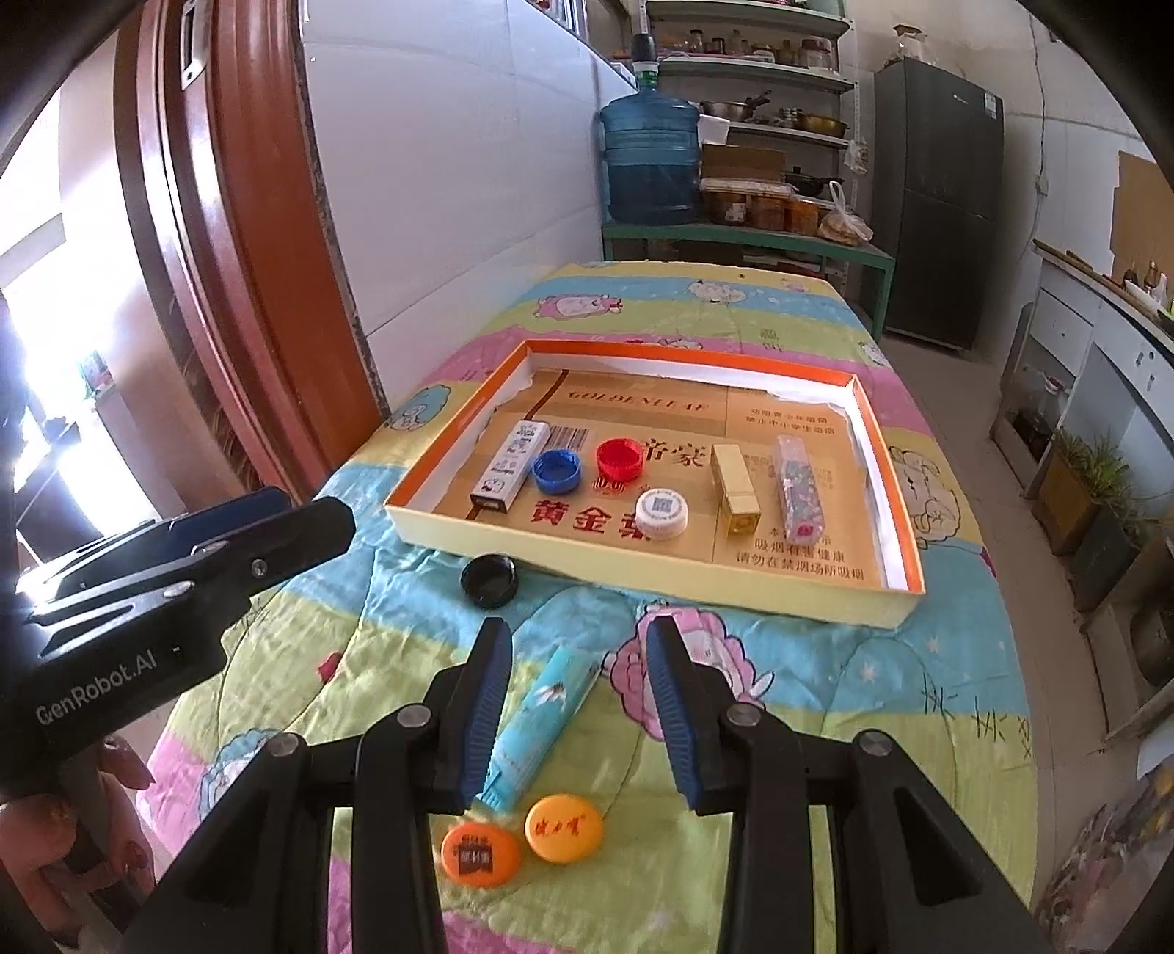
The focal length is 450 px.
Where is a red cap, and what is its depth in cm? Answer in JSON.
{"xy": [621, 459], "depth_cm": 29.3}
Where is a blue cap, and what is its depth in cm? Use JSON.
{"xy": [556, 472], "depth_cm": 28.9}
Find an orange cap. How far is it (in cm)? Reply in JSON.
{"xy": [564, 826], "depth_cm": 13.9}
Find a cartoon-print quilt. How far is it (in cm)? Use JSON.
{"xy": [352, 641], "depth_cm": 21.6}
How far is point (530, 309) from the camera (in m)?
0.546
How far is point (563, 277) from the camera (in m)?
0.671
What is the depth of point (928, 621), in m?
0.191
